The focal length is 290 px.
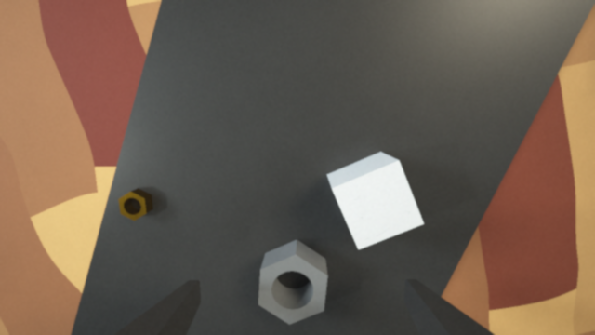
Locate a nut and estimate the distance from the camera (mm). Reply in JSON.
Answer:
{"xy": [293, 298], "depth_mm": 180}

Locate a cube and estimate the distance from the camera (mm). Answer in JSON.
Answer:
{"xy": [375, 199], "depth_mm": 142}

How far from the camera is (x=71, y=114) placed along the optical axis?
176 mm

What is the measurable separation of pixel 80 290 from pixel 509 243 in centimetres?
28.2

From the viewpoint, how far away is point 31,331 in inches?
7.98

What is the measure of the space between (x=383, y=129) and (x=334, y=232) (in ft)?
0.23

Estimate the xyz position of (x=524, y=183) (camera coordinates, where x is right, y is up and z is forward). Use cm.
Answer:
(13.7, -1.0, 17.5)

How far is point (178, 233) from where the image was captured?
18.5 centimetres

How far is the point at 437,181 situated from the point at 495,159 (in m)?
0.04

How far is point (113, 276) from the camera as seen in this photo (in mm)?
192

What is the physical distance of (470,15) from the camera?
15.8cm

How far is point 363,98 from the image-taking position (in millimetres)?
168

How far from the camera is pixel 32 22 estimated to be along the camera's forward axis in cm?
16.7

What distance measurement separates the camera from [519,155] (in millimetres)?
172

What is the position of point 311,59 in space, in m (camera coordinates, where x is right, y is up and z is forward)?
(0.008, 0.061, 0.165)

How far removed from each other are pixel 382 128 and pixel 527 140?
0.09m

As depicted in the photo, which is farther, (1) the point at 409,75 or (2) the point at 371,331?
(2) the point at 371,331

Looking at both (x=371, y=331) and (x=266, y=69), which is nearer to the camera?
(x=266, y=69)
